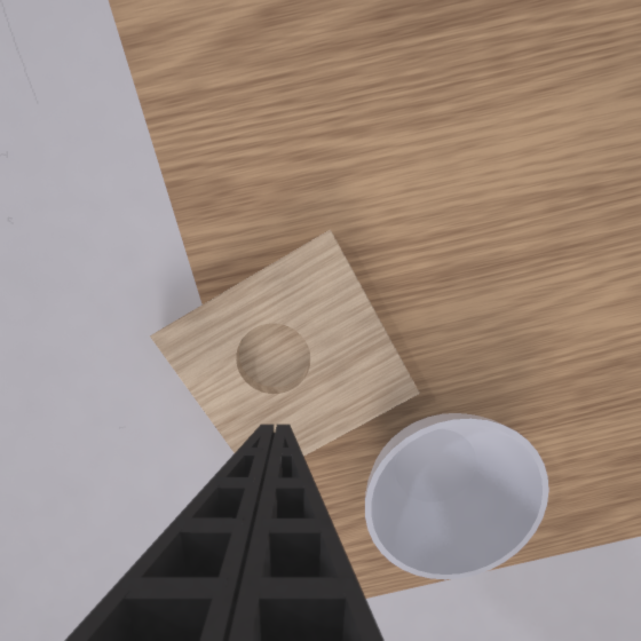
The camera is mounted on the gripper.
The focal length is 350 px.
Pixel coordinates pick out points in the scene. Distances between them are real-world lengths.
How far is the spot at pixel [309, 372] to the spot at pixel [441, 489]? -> 0.107 metres
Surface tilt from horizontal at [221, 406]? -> 0 deg
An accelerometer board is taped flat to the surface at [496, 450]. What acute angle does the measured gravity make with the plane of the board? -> 41 deg
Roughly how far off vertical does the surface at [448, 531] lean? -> 35 deg
